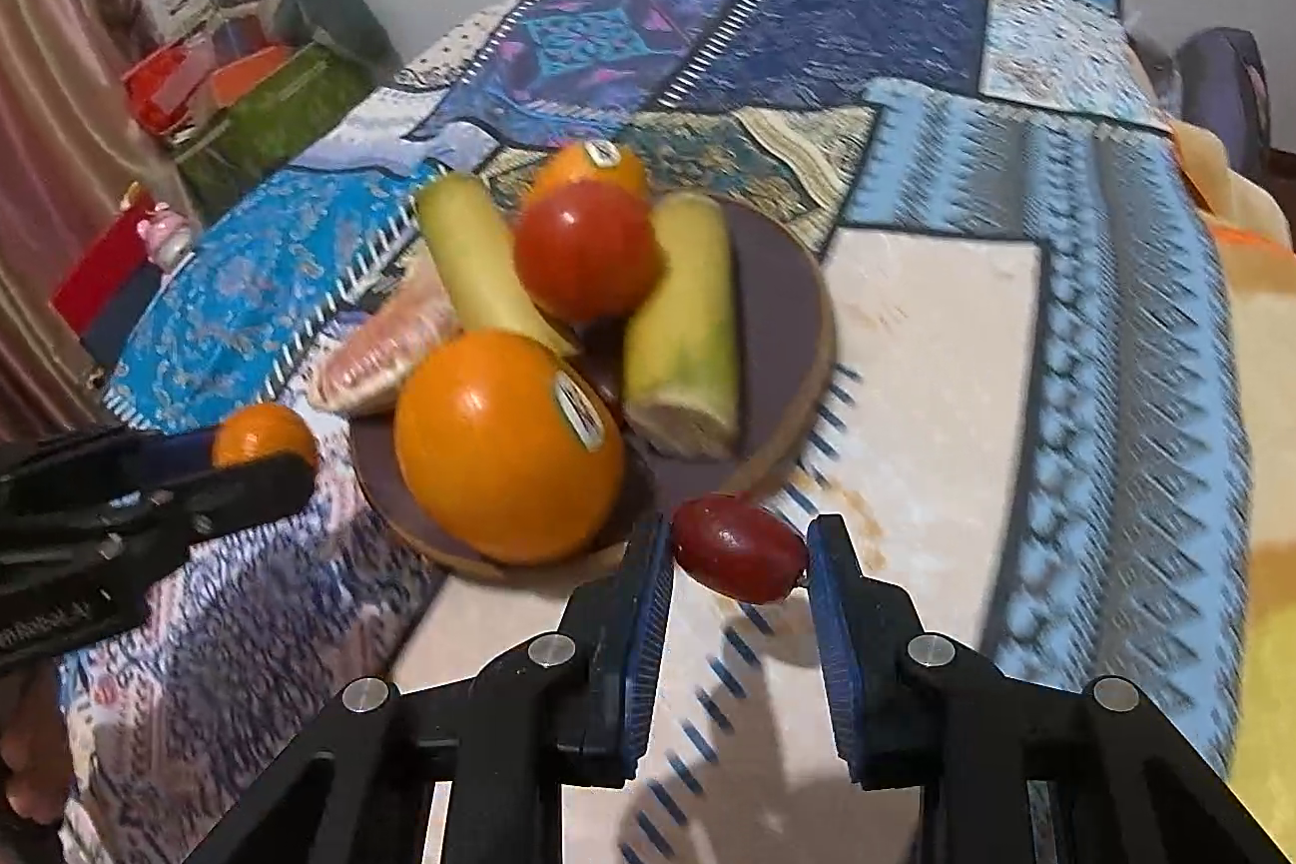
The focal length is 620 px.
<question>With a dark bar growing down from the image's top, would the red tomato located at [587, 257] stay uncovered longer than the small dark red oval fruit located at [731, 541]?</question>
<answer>no</answer>
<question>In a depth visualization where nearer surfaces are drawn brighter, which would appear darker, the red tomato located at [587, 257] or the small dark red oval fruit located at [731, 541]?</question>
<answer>the red tomato</answer>
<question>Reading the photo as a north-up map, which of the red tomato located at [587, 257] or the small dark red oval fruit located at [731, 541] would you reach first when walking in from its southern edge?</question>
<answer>the small dark red oval fruit</answer>
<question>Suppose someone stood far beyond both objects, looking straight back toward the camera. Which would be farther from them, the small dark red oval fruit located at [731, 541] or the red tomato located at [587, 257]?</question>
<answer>the small dark red oval fruit</answer>
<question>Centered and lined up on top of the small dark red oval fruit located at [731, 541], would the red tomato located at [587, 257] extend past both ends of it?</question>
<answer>yes</answer>
